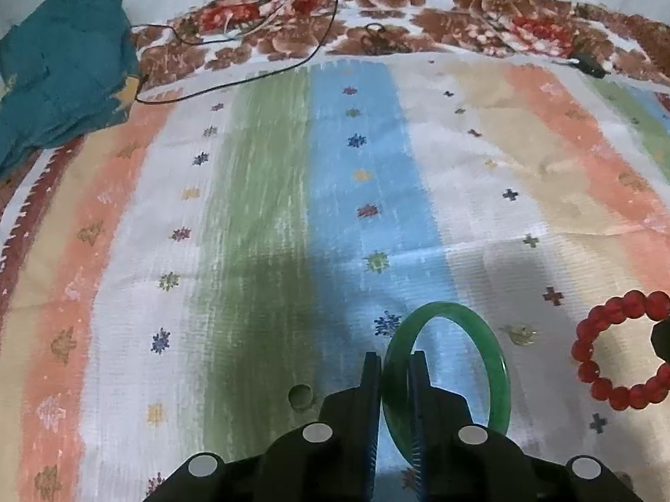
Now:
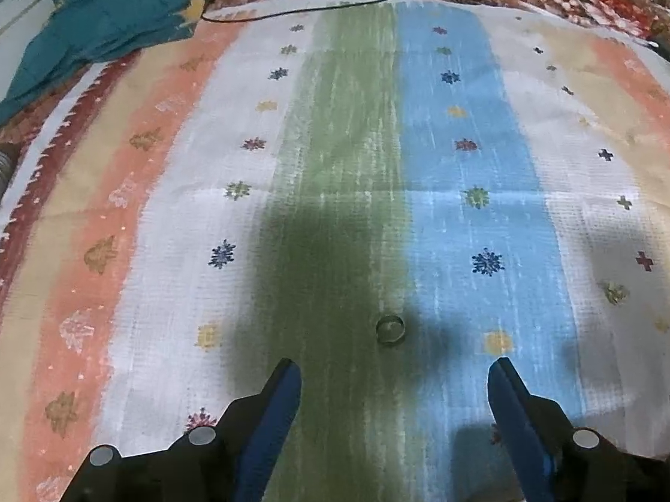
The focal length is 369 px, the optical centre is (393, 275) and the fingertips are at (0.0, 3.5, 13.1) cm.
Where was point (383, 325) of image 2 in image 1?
[293, 393]
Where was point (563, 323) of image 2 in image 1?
[464, 373]
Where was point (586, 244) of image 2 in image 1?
[489, 291]
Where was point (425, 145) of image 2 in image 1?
[330, 216]
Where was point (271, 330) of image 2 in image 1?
[204, 406]
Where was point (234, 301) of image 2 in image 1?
[173, 382]
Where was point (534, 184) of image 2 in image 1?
[434, 240]
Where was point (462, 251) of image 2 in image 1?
[364, 317]
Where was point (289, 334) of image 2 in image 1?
[218, 408]
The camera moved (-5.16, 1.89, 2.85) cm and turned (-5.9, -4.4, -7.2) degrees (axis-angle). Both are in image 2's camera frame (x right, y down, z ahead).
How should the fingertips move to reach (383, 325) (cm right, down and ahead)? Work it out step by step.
In image 1: (293, 393)
Lens distortion: too large to triangulate
Depth ≈ 22.7 cm
Right of the camera = (x − centre x) × depth / focal length = (383 − 393) × 22.7 / 369 = -0.6 cm
Down from the camera = (y − centre y) × depth / focal length = (325 − 275) × 22.7 / 369 = 3.1 cm
From the fingertips = (right, down, depth) − fingertips = (-0.6, 3.1, 22.7) − (0.0, 3.5, 13.1) = (-0.6, -0.4, 9.6) cm
Is that point where the fingertips would close? no
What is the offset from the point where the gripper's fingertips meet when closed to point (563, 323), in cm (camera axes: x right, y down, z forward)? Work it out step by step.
In image 1: (464, 373)
Lens distortion: too large to triangulate
Depth ≈ 23.3 cm
Right of the camera ≈ 11.6 cm
Down from the camera ≈ 3.3 cm
From the fingertips = (right, down, depth) − fingertips = (11.6, 3.3, 23.3) − (0.0, 3.5, 13.1) = (11.6, -0.2, 10.2) cm
Is that point where the fingertips would close? no
